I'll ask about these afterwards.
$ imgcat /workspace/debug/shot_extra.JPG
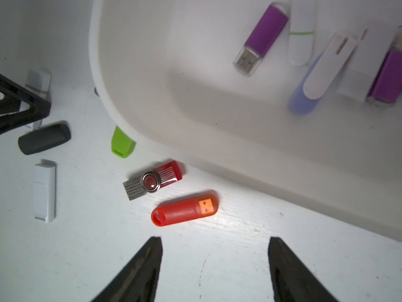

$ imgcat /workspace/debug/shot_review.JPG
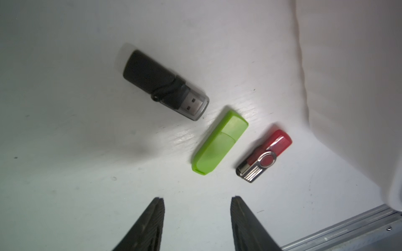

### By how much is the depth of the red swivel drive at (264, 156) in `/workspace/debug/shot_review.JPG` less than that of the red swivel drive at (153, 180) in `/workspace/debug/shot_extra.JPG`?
0.024 m

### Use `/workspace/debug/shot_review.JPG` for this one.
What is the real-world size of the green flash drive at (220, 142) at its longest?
0.059 m

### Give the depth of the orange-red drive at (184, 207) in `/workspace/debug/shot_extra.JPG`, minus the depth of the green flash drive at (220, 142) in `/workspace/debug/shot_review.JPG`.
0.038 m

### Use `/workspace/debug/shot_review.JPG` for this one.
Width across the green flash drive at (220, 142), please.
0.021 m

